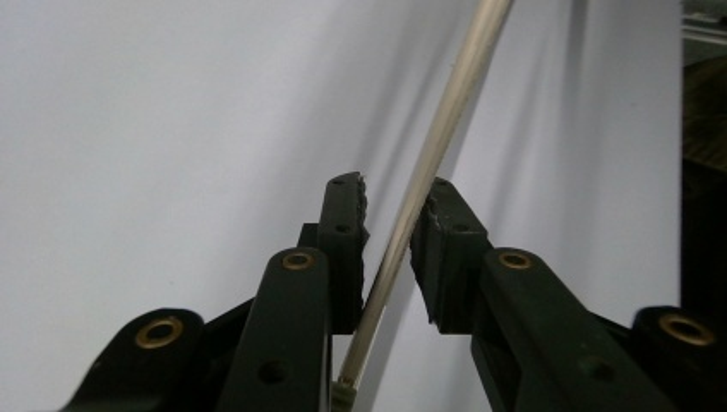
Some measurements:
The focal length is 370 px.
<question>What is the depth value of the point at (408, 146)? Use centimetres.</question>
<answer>20.0 centimeters</answer>
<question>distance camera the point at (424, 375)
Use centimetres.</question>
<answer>15.8 centimeters</answer>
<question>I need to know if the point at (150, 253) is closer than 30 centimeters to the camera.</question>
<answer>yes</answer>
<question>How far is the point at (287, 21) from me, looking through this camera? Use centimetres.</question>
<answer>24.3 centimeters</answer>
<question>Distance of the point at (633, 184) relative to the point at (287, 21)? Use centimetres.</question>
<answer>22.3 centimeters</answer>
